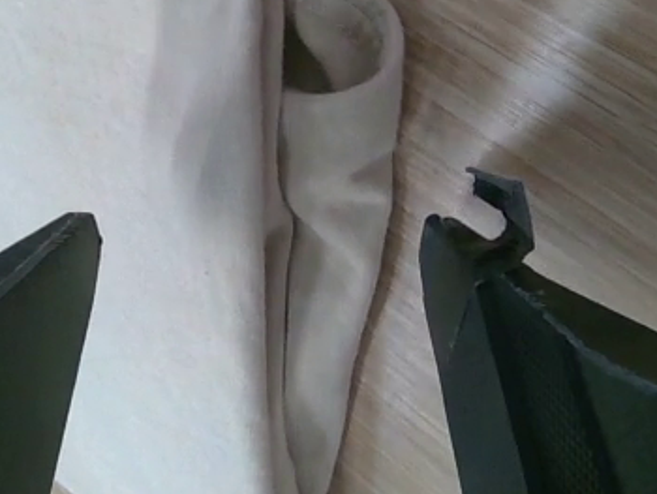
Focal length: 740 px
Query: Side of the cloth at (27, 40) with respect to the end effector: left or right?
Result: Left.
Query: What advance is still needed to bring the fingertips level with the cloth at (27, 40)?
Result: 2.3 inches.
